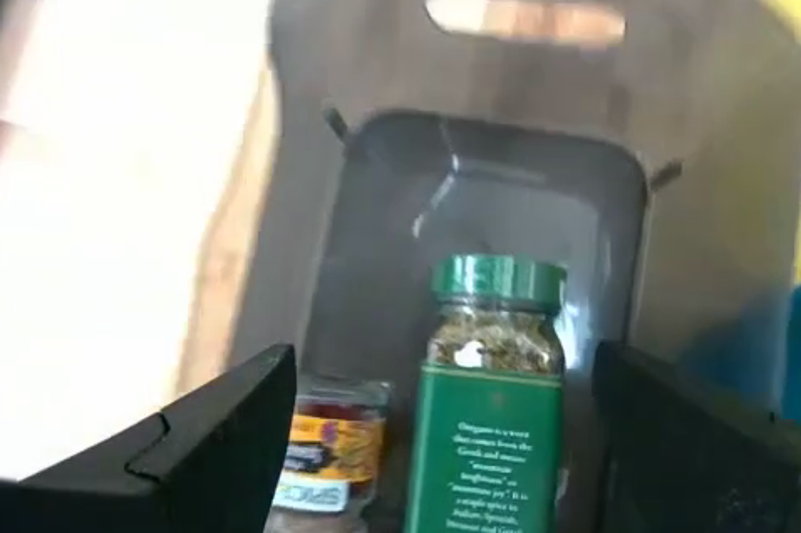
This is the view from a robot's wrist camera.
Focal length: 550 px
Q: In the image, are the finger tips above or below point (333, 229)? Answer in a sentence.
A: In the image, the finger tips are below point (333, 229).
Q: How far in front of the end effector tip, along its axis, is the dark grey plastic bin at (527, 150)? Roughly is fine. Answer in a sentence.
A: Along the tool axis, the dark grey plastic bin at (527, 150) sits beyond the tool tip by 12 cm.
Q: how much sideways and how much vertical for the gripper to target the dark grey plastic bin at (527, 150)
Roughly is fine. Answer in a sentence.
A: In the plane normal to the approach direction, the tool must move to align with the dark grey plastic bin at (527, 150) by 4 cm right and 3 cm up.
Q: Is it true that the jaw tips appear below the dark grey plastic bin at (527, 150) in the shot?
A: Yes.
